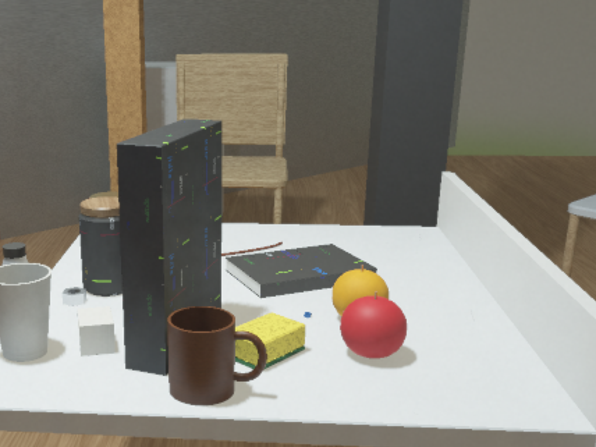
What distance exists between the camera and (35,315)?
0.892 meters

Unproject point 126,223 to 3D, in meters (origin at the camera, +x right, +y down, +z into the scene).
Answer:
(-0.194, -0.001, 0.850)

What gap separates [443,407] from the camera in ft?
2.820

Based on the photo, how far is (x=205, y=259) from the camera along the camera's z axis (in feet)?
3.236

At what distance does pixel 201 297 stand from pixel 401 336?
256mm

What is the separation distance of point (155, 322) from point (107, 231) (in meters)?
0.268

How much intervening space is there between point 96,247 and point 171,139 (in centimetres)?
31.8

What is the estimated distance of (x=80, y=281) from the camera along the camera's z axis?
1182 millimetres

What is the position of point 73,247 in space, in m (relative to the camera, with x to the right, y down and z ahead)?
(-0.409, 0.042, 1.352)

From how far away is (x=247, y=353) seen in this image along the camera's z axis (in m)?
0.921

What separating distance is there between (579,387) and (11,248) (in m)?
0.695

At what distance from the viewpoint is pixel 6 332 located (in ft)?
2.920

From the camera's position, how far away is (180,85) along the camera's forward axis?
290.7cm

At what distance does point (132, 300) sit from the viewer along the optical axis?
0.874m

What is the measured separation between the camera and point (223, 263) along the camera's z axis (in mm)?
1294

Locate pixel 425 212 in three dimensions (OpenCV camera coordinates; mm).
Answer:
(356, -30, 2245)
